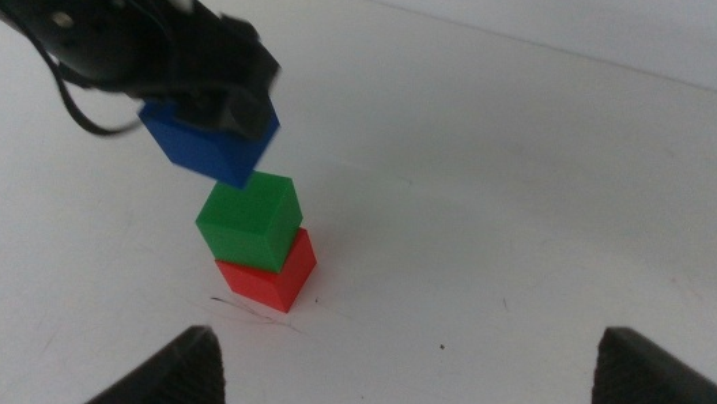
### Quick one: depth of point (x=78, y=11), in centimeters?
Maybe 21.8 cm.

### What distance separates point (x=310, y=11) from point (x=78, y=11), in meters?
Roughly 0.511 m in a straight line.

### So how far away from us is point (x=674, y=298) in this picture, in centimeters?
45.6 cm.

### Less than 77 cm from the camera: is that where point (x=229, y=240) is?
Yep.

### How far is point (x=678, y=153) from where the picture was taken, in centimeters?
It's roughly 53.7 cm from the lens.

